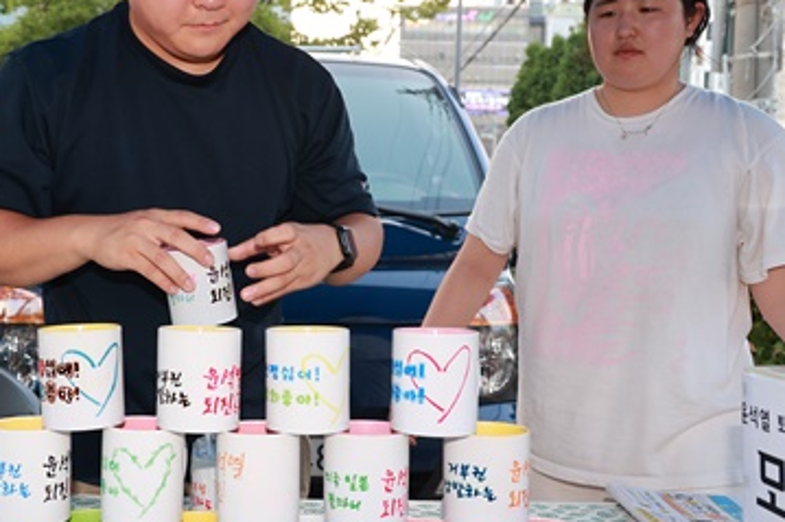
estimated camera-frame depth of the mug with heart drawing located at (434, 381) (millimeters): 1229
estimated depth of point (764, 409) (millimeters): 1200
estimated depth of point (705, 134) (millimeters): 1967
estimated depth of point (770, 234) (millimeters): 1922
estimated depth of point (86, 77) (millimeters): 1655
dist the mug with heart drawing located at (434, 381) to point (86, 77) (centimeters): 60
